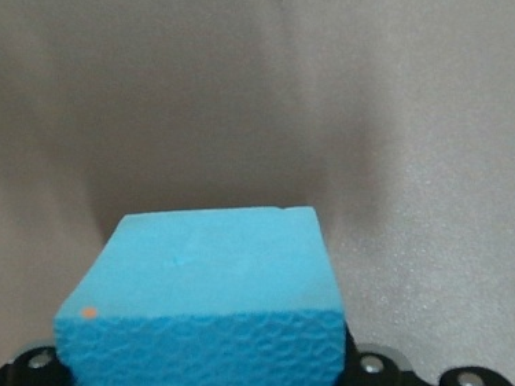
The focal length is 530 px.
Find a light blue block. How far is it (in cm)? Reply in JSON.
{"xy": [199, 333], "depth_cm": 10.5}
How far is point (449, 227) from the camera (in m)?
0.171
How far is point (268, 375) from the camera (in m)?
0.106
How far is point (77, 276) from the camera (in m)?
0.187
